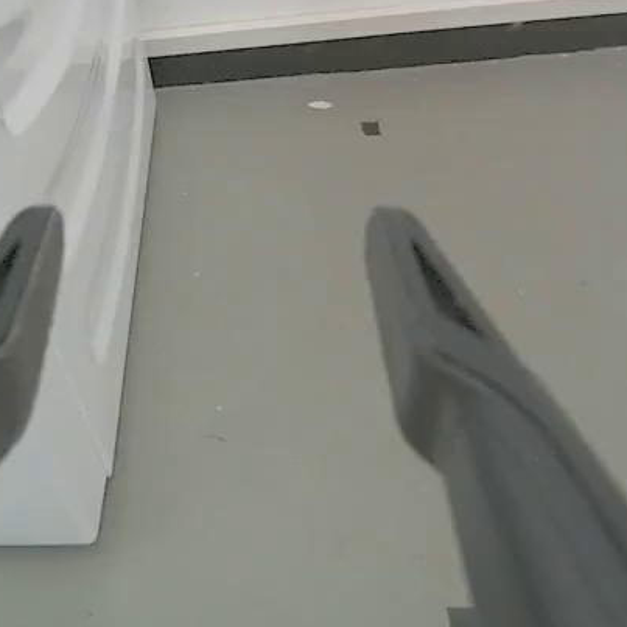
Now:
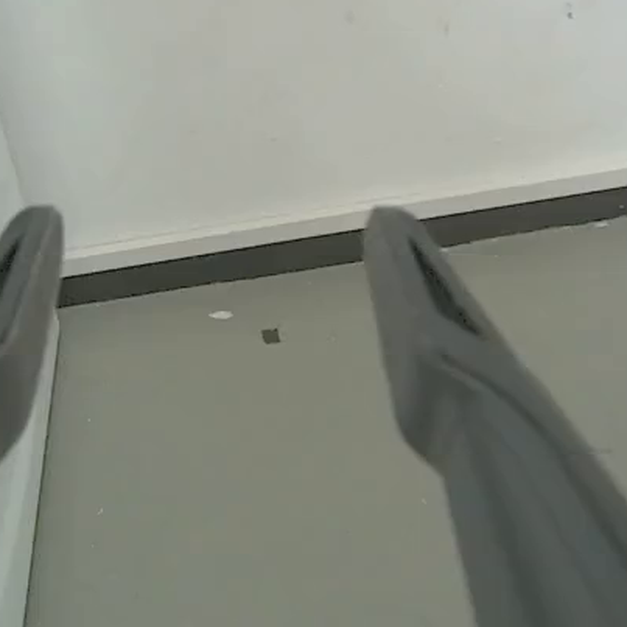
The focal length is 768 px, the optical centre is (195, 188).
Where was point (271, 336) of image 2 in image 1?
[371, 129]
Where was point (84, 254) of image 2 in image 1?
[182, 33]
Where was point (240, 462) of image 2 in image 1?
[335, 246]
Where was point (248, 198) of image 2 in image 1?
out of view
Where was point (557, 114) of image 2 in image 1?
out of view
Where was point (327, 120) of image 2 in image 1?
out of view
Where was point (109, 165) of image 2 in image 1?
out of view
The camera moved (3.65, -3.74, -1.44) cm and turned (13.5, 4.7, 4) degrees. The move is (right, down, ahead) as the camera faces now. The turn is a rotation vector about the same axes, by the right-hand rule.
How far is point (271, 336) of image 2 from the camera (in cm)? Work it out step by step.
Same point in image 1: (371, 129)
Lens distortion: small
With the camera's turn undone = (371, 129) rotated by (-13.5, -4.7, -4) degrees = (309, 301)
Disparity in x = 309 − 271 = 38 px
Pixels from centre = 309 − 195 = 114 px
Depth = (focal length × move right − pixels from centre × move ahead) ÷ disparity = (768 × 3.65 − 114 × (-1.44)) ÷ 38 = (2803.2 − (-164.16)) ÷ 38 = 2967.36 ÷ 38 = 78.1 cm
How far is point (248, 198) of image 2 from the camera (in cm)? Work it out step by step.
Same point in image 1: out of view, so can't triangulate
Estimated depth ≈ 81.6 cm
